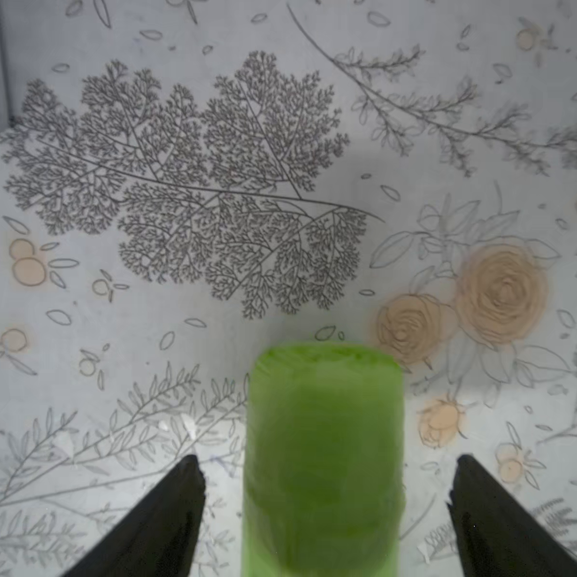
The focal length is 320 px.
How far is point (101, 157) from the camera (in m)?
0.11
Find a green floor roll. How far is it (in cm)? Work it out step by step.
Position in the image: (322, 399)
Edges: (244, 459), (403, 459)
Size in pixels = 403 - 244 = 159 px
Real size ~ 4.5 cm
Distance from the camera = focal length * real size / size in pixels = 320 * 4.5 / 159 = 9.1 cm
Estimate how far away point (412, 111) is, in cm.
12.3
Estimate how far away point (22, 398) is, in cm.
11.8
